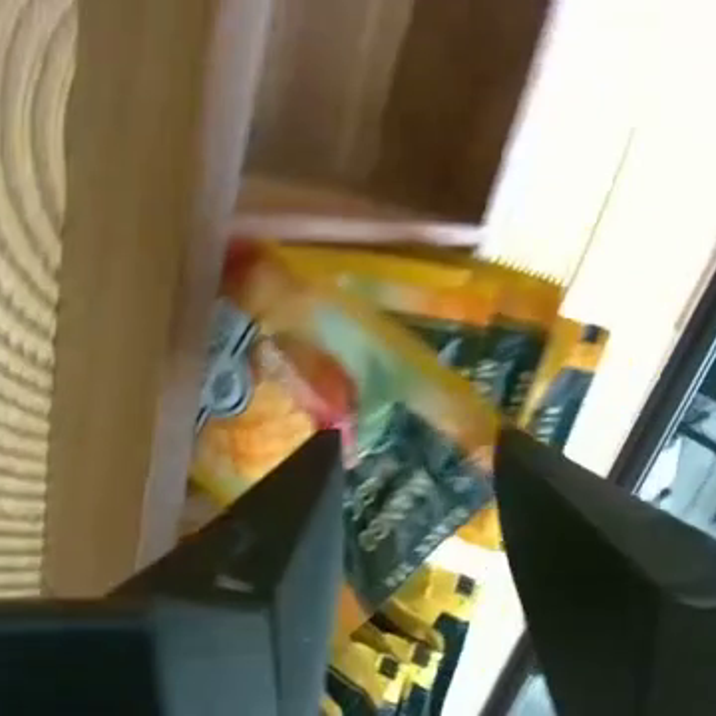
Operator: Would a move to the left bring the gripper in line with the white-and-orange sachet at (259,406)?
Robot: Yes
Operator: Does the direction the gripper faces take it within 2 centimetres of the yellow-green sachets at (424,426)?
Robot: Yes
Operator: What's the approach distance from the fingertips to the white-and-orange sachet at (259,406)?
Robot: Roughly 1.0 centimetres
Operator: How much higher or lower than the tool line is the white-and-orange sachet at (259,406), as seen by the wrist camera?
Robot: 0.6 centimetres up
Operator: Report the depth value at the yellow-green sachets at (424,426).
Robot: Roughly 11.0 centimetres
